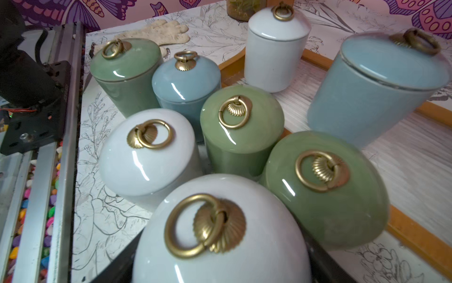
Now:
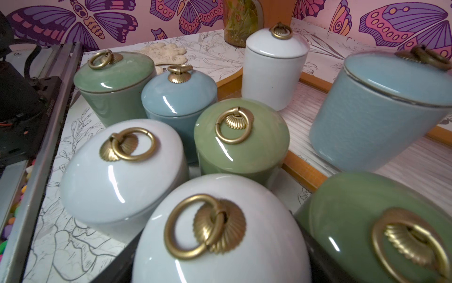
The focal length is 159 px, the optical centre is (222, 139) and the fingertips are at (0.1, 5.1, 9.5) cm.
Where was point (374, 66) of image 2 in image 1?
[367, 50]
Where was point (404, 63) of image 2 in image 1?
[395, 48]
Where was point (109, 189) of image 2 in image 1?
[137, 170]
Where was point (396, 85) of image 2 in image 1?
[383, 71]
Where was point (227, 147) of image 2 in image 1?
[229, 131]
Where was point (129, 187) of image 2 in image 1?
[152, 169]
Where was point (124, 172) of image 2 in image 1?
[148, 158]
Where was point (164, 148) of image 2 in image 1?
[179, 137]
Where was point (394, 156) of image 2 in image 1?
[381, 133]
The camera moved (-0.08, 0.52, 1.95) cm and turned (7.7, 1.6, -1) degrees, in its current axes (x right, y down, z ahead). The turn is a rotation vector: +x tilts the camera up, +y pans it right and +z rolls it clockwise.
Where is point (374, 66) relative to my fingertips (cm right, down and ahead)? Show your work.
In image 1: (367, 50)
Lens distortion: small
Corrected for the turn = (367, 50) rotated by (-7.7, -1.6, 1) degrees = (352, 80)
Parallax in x = 352 - 374 = -22 px
Pixels from centre = 352 - 222 = 130 px
Depth = (focal length * move right - pixels from centre * move ahead) / parallax = (159 * (-0.08) - 130 * 1.95) / (-22) = (-12.72 - 253.5) / (-22) = -266.22 / (-22) = 12.1 cm
Right of the camera ≈ 11.7 cm
Down from the camera ≈ -5.2 cm
Offset = (right, down, depth) - fingertips = (11.7, -5.2, 12.1) - (0.1, 5.1, 9.5) = (11.6, -10.3, 2.6) cm
If I closed now, would that point be between the fingertips? no
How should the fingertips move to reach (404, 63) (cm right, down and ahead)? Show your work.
In image 1: (395, 48)
Lens distortion: small
Corrected for the turn = (395, 48) rotated by (-7.7, -1.6, 1) degrees = (377, 79)
Parallax in x = 377 - 404 = -27 px
Pixels from centre = 377 - 222 = 155 px
Depth = (focal length * move right - pixels from centre * move ahead) / parallax = (159 * (-0.08) - 155 * 1.95) / (-27) = (-12.72 - 302.25) / (-27) = -314.97 / (-27) = 11.7 cm
Right of the camera ≈ 13.5 cm
Down from the camera ≈ -5.2 cm
Offset = (right, down, depth) - fingertips = (13.5, -5.2, 11.7) - (0.1, 5.1, 9.5) = (13.4, -10.3, 2.2) cm
If I closed now, would that point be between the fingertips? no
